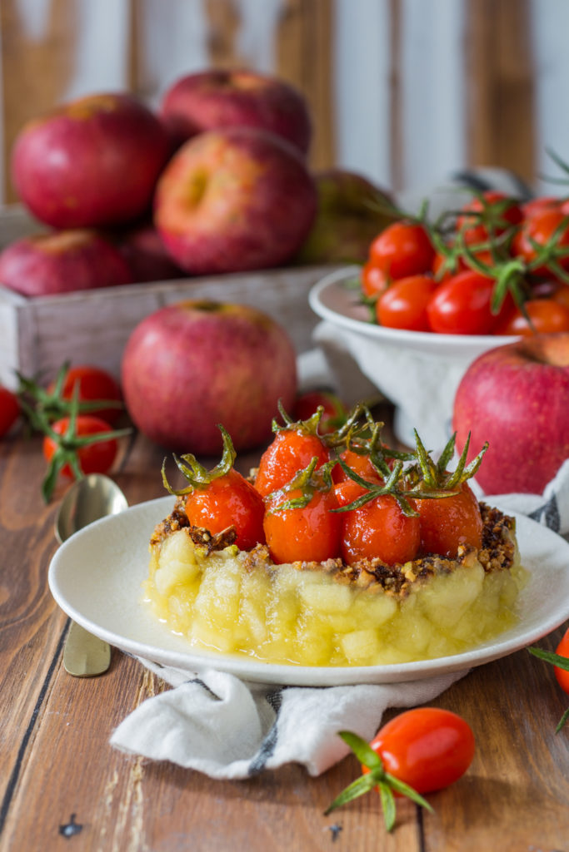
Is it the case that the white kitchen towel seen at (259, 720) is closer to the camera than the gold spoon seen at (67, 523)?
yep
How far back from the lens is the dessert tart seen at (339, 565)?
46.2 cm
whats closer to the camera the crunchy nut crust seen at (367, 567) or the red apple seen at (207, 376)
the crunchy nut crust
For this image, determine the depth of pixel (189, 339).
70.8 cm
